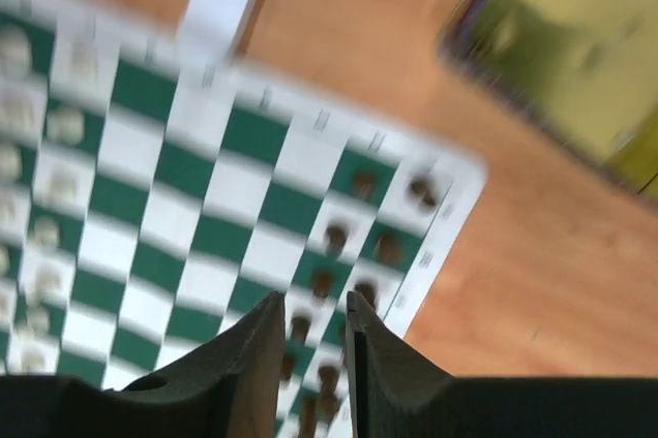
hmm, the board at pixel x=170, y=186... left of my hand or right?
=> Left
gripper pushed 30 centimetres where it points... still short of the board? Reply YES or NO.
=> NO
